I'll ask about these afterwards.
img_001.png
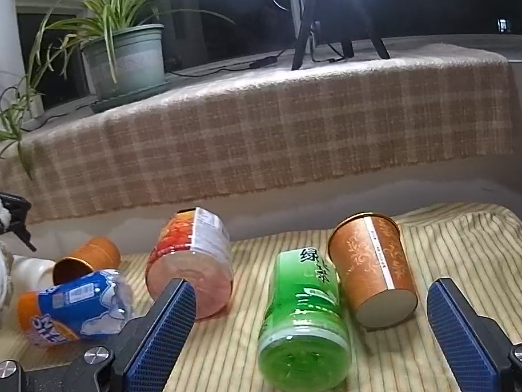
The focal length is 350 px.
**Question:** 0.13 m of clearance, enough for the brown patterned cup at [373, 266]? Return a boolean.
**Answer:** True

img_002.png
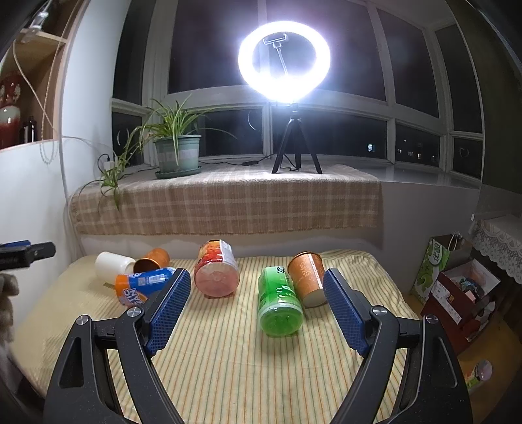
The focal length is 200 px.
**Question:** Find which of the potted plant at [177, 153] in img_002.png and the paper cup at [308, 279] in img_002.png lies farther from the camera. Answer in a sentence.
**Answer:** Of the potted plant at [177, 153] in img_002.png and the paper cup at [308, 279] in img_002.png, the one sitting further away is the potted plant.

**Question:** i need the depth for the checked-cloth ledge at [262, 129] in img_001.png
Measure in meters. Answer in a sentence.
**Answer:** Along the camera's viewing axis, the checked-cloth ledge at [262, 129] in img_001.png is 0.397 m out.

